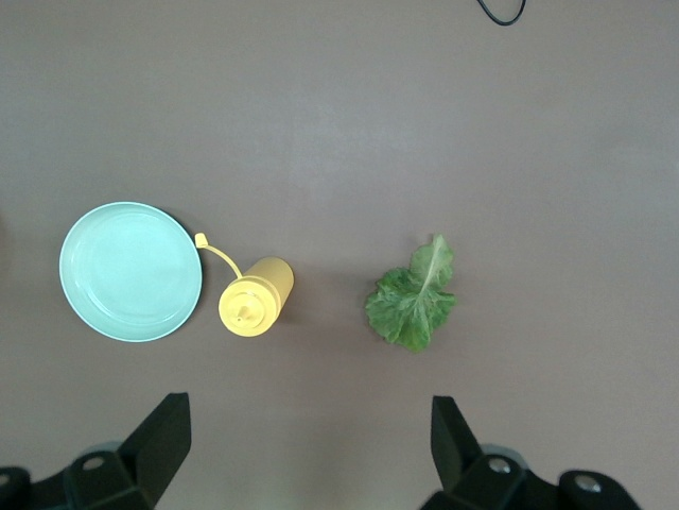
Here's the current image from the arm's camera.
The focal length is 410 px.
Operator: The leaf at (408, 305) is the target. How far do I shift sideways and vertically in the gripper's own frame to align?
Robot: right: 11.0 cm / down: 5.7 cm
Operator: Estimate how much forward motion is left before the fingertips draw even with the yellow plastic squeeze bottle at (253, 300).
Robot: 26.2 cm
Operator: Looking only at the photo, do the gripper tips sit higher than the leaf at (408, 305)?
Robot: no
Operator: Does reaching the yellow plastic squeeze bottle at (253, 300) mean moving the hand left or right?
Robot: left
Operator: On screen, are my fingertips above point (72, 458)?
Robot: yes
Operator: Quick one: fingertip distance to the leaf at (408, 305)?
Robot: 43.3 cm
